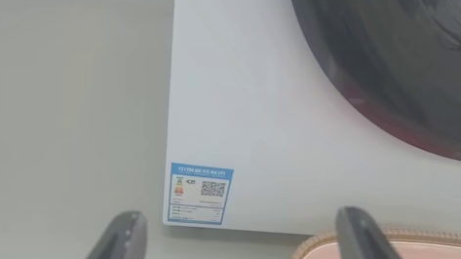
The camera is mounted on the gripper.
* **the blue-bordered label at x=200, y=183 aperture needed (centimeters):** 6.6
